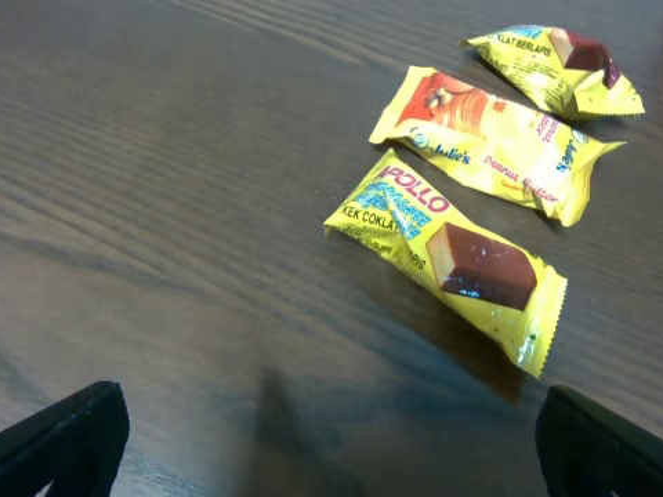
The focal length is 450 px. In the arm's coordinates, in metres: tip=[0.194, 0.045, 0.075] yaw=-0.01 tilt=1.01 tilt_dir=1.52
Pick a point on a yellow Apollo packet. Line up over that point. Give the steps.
Yellow Apollo packet: pixel (489, 280)
Where the gripper would land: (307, 457)
Offset right in the picture ≈ 0.071 m
Offset up in the picture ≈ 0.066 m
Picture right, in the arm's axes = (cos(yaw), sin(yaw)) = (cos(-0.01), sin(-0.01)) = (1.000, -0.010)
Picture up, in the arm's axes = (-sin(yaw), cos(yaw)) = (0.010, 1.000)
Move = offset right * picture right + offset up * picture up = 0.071 * (1.000, -0.010) + 0.066 * (0.010, 1.000) = (0.072, 0.065) m
New position = tip + move = (0.194, 0.045) + (0.072, 0.065) = (0.266, 0.110) m
Length of the move = sqrt(0.072^2 + 0.065^2) = 0.097 m
Already lined up (within 0.02 m)? 0.097 >= 0.02, so no
